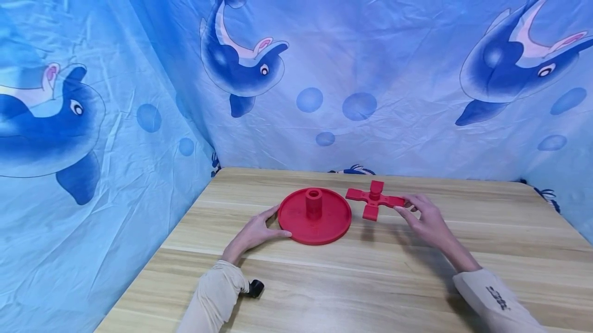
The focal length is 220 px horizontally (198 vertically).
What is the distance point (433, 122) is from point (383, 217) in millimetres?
315

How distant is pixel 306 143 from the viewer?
68.0cm

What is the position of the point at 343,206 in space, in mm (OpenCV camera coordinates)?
(119, 124, 602)

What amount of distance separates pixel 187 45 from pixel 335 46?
371 millimetres

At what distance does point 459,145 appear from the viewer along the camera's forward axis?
1.977 ft

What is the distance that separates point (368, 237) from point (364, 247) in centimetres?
3.3

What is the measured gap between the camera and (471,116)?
0.548 m

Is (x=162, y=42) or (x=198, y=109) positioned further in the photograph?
(x=198, y=109)

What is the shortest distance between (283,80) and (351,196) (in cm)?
37.0

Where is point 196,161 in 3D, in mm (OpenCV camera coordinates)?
(-331, -15, 680)

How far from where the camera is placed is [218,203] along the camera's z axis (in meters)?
0.647

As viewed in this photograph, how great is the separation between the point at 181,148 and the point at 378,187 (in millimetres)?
551

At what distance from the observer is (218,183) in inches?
28.85

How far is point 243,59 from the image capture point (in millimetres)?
533

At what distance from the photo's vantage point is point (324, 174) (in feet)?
2.429

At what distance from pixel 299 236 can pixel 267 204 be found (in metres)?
0.152

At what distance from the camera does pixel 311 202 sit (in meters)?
0.536

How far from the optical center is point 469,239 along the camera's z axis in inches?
19.92

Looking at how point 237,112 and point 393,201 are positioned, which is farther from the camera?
point 237,112

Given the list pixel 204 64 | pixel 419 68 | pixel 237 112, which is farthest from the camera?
pixel 237 112

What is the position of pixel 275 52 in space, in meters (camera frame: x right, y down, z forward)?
(-0.063, -0.302, 0.515)

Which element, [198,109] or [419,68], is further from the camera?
[198,109]

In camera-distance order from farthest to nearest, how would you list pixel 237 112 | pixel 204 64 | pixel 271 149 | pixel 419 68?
pixel 271 149 > pixel 237 112 > pixel 204 64 > pixel 419 68
